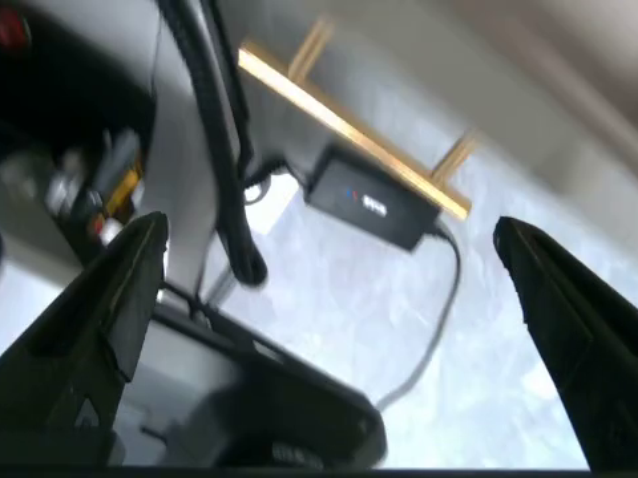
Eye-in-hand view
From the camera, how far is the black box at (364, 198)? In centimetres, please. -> It's roughly 66.7 cm from the lens.
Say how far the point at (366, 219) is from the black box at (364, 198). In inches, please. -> About 1.5 in, straight-line.
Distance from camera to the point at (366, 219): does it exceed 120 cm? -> No.
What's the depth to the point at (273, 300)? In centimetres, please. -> That's 80.8 cm.
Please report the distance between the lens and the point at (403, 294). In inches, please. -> Around 32.0 in.
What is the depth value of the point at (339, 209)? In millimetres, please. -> About 679 mm.
